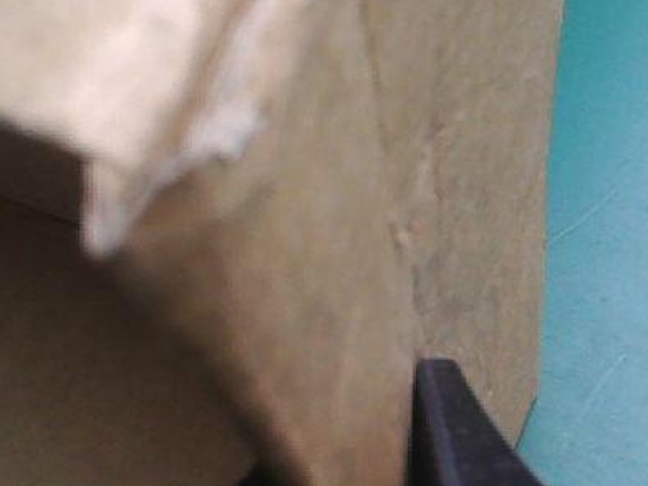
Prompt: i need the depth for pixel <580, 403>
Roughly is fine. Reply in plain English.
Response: The depth of pixel <580, 403> is 220 mm.

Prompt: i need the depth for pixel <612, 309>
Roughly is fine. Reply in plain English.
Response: The depth of pixel <612, 309> is 233 mm.

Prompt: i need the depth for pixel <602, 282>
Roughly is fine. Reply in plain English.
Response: The depth of pixel <602, 282> is 238 mm.

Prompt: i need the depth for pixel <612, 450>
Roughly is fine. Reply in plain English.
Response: The depth of pixel <612, 450> is 212 mm.

